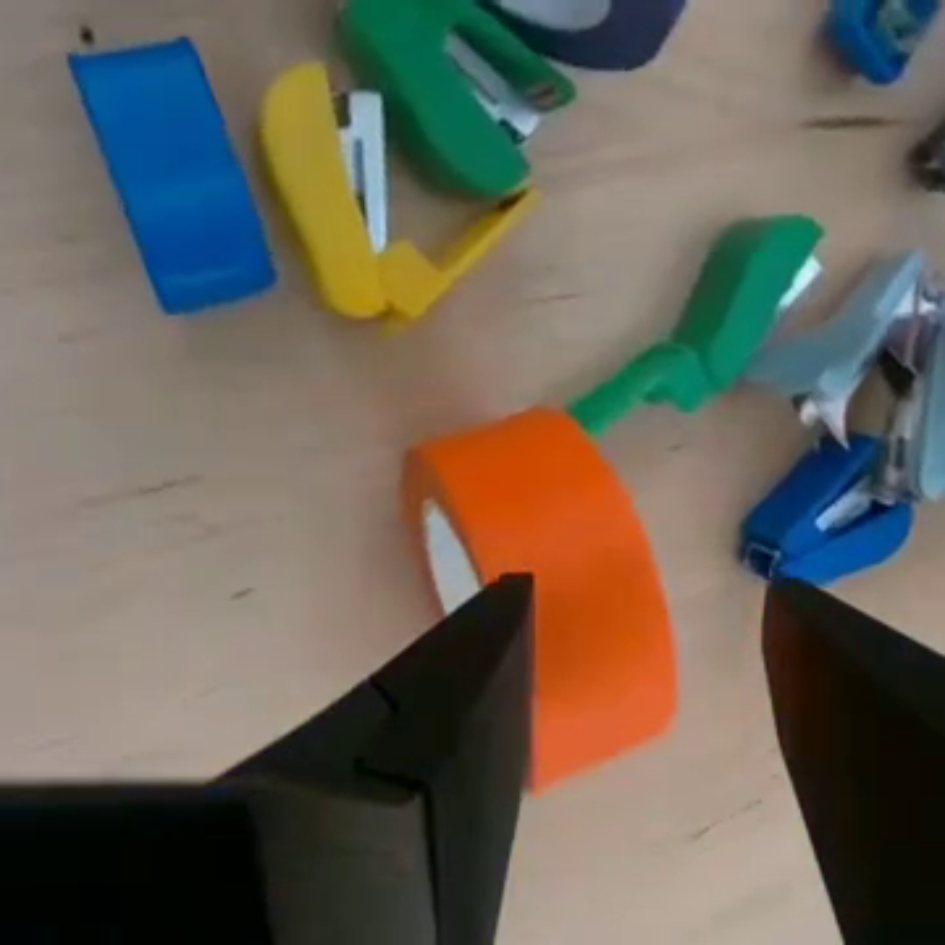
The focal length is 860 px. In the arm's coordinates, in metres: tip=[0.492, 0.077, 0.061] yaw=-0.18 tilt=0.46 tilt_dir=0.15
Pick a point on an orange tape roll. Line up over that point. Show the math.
Orange tape roll: at (515, 500)
Spot straight below the gripper: (600, 576)
Gap right in the image ~ -0.010 m
Gap up in the image ~ 0.010 m
Image right, in the arm's axes = (cos(yaw), sin(yaw)) = (cos(-0.18), sin(-0.18)) = (0.984, -0.179)
Image up, in the arm's axes = (-sin(yaw), cos(yaw)) = (0.179, 0.984)
Move = gap right * image right + gap up * image up = -0.010 * (0.984, -0.179) + 0.010 * (0.179, 0.984) = (-0.008, 0.012) m
Goal = tip + move = (0.492, 0.077) + (-0.008, 0.012) = (0.484, 0.089) m
Length of the move = sqrt((-0.008)**2 + 0.012**2) = 0.014 m
Lined up to begin with (within 0.02 m)? 0.014 < 0.02, so yes
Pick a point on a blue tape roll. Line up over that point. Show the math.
Blue tape roll: at (148, 101)
Spot straight below the gripper: (600, 576)
Gap right in the image ~ -0.055 m
Gap up in the image ~ 0.066 m
Image right, in the arm's axes = (cos(yaw), sin(yaw)) = (cos(-0.18), sin(-0.18)) = (0.984, -0.179)
Image up, in the arm's axes = (-sin(yaw), cos(yaw)) = (0.179, 0.984)
Move = gap right * image right + gap up * image up = -0.055 * (0.984, -0.179) + 0.066 * (0.179, 0.984) = (-0.042, 0.075) m
Goal = tip + move = (0.492, 0.077) + (-0.042, 0.075) = (0.450, 0.152) m
Length of the move = sqrt((-0.042)**2 + 0.075**2) = 0.086 m
Lined up to begin with (within 0.02 m)? 0.086 >= 0.02, so no
